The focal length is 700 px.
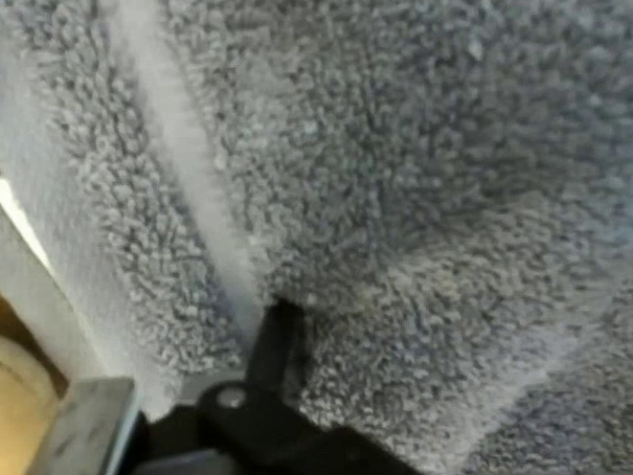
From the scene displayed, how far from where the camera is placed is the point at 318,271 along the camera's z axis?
15.4 centimetres

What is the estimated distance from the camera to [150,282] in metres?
0.158

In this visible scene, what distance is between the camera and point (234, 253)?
154 millimetres

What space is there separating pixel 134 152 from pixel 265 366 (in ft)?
0.171

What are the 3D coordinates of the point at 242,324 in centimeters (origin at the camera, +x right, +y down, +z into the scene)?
(-1.6, 2.0, 16.1)

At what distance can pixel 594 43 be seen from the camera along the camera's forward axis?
0.129 m

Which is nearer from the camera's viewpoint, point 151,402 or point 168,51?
point 168,51

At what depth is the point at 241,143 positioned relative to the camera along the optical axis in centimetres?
14.4

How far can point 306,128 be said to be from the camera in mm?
142

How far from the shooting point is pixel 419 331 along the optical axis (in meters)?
0.157

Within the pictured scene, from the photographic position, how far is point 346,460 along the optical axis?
3.56 inches

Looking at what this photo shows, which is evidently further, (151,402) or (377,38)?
(151,402)

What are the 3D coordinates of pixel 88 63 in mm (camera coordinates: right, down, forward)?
(-43, -33, 140)

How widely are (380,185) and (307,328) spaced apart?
0.124 ft

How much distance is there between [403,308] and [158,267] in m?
0.054

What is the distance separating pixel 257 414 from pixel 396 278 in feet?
0.177

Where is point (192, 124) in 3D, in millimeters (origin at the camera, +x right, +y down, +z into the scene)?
(-25, -23, 144)

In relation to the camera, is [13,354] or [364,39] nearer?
[364,39]

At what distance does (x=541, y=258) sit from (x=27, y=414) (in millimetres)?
120

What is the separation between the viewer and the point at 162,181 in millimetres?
148

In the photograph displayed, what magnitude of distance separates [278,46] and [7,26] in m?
0.051
